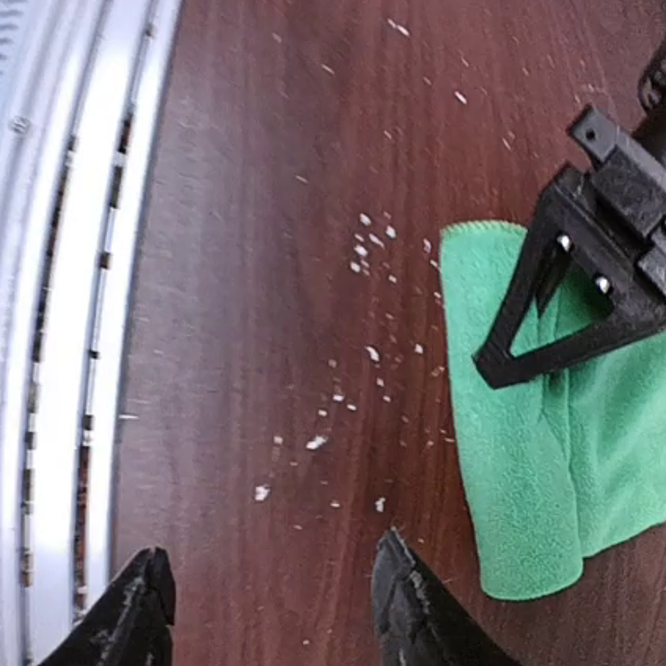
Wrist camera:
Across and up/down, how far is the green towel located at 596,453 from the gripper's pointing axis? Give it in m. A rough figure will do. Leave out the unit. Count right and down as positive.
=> 0.15, 0.06
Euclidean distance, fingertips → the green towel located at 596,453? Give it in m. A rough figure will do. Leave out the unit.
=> 0.19
